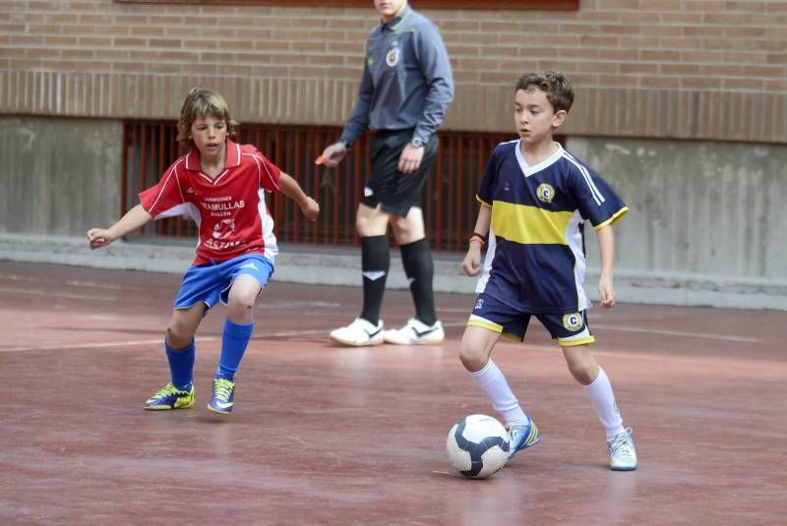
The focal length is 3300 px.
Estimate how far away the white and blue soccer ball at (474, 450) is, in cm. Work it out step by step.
Endpoints: (445, 446), (510, 446)
Physical size ≈ 24.2 cm
Apparent size = 510 - 445 = 65 px
Depth = focal length · physical size / apparent size = 3300 · 24.2 / 65 = 1228.6 cm
